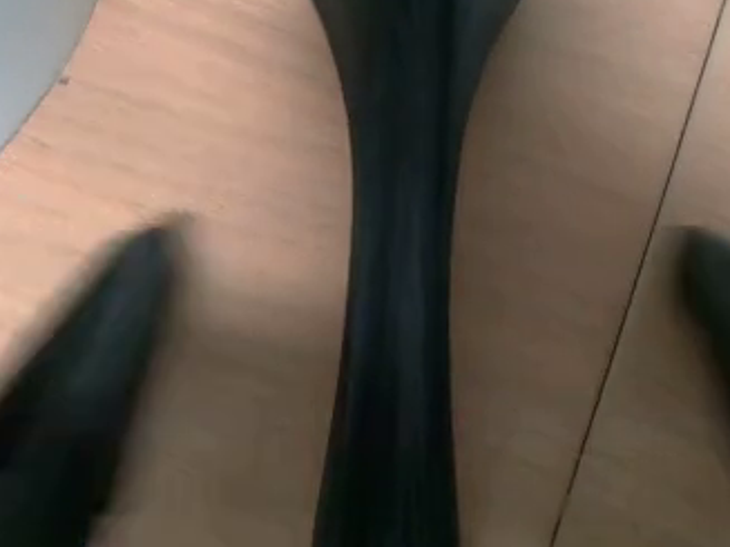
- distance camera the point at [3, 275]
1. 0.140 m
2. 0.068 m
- 1
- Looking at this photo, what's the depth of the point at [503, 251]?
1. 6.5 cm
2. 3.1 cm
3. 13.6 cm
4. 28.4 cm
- 3
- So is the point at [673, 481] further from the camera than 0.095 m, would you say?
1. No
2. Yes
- 2
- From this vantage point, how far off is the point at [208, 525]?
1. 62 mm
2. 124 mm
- 2
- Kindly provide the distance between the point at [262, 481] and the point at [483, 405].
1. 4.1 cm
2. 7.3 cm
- 1
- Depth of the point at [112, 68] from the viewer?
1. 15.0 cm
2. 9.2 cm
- 1
